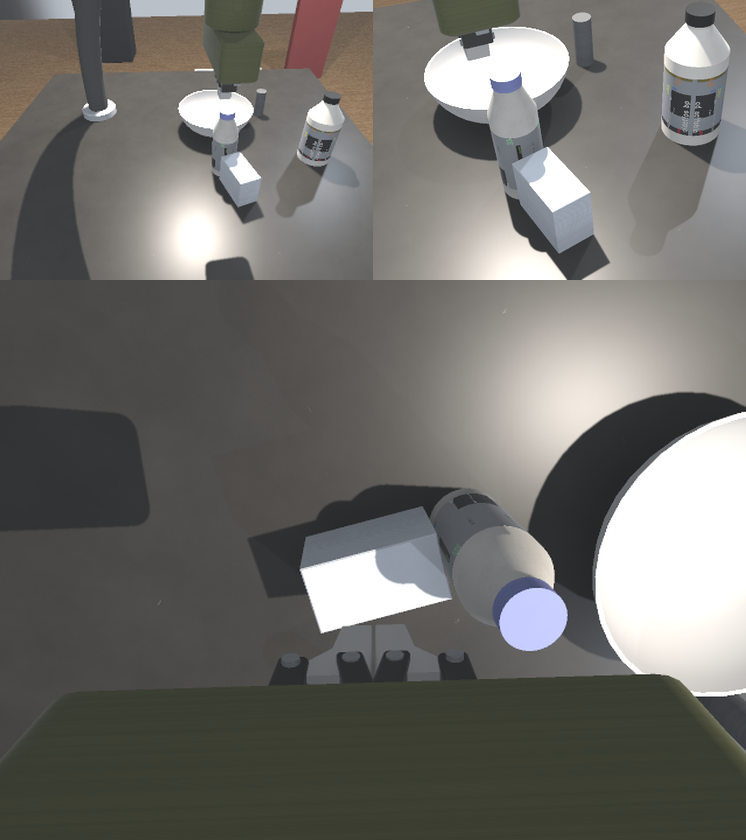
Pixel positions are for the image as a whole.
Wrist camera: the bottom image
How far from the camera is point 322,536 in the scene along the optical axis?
38.5 cm

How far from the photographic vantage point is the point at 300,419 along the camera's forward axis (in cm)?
36.8

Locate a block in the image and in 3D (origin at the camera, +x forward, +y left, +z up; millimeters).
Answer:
[373,569], at (336, -1, -6)

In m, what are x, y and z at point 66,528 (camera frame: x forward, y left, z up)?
(0.384, 0.194, 0.020)

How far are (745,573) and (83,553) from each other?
451 millimetres

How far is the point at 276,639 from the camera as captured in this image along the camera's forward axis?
417 mm

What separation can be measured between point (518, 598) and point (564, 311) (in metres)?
0.203

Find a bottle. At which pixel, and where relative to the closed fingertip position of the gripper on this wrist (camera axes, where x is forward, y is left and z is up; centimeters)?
(498, 569), offset (10.0, -5.8, 2.2)

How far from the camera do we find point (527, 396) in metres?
0.370

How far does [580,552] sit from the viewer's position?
0.406 meters

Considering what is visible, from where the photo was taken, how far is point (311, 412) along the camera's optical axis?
1.205 ft

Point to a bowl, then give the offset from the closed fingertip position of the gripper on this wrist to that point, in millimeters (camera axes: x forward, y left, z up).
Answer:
(742, 551), offset (234, -259, 33)

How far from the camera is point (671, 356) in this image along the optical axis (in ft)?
1.200

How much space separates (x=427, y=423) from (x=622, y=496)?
0.408ft

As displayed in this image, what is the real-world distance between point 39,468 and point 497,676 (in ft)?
1.100

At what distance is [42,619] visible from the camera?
0.403 meters

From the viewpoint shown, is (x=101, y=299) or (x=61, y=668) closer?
(x=101, y=299)

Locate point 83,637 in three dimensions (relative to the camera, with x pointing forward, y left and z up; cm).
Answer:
(40.9, 19.5, -5.2)
